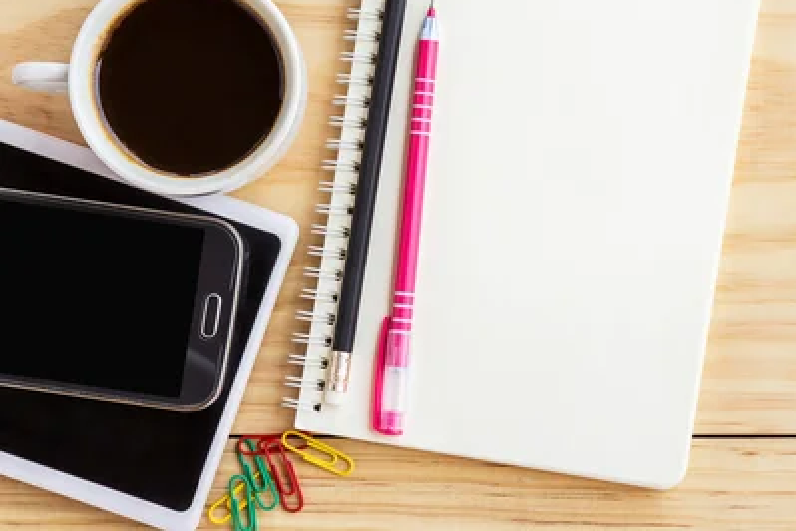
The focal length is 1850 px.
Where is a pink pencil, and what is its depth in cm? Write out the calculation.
Position in the image: (409, 246)
Edge pixels: (390, 434), (433, 6)
Apparent size = sqrt((433 - 390)^2 + (434 - 6)^2) = 430 px
Real size ≈ 15.5 cm
Depth = focal length * real size / apparent size = 1850 * 15.5 / 430 = 66.7 cm
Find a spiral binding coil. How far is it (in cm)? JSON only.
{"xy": [344, 156], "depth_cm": 67.6}
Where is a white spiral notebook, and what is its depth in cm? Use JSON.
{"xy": [547, 174], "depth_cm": 67.7}
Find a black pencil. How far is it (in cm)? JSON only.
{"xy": [370, 158], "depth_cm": 67.1}
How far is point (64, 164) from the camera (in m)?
0.68
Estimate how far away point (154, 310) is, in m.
0.66
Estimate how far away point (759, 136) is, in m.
0.69
